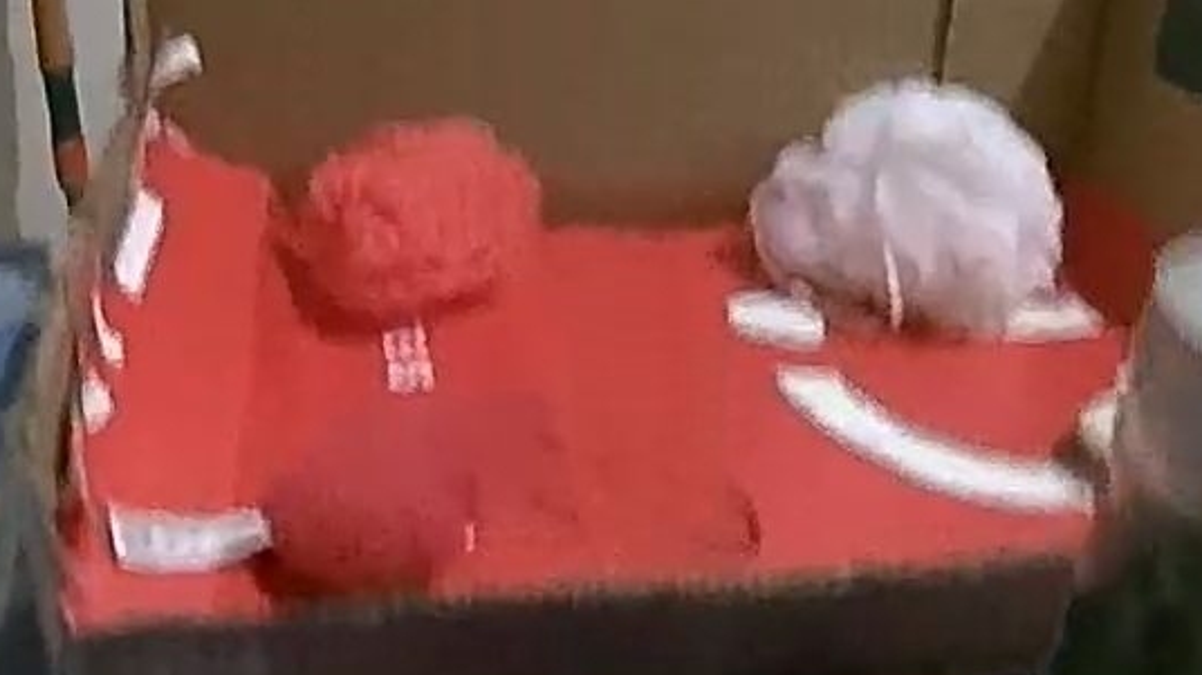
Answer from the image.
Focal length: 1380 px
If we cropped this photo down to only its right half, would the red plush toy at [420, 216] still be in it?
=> No
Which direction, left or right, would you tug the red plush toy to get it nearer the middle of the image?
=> Right
